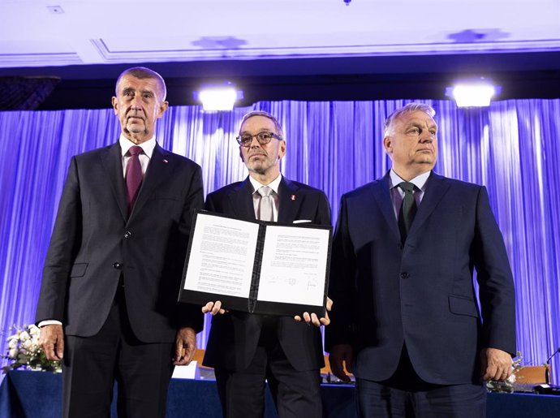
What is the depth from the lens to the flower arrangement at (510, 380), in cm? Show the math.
Edges: (487, 390), (522, 356)
Actual size across the line of sight ≈ 22.2 cm
Apparent size = √((522 − 487)² + (390 − 356)²) = 49 px
Focal length ≈ 580 px
Distance = focal length × actual size ÷ apparent size = 580 × 22.2 ÷ 49 = 262.8 cm
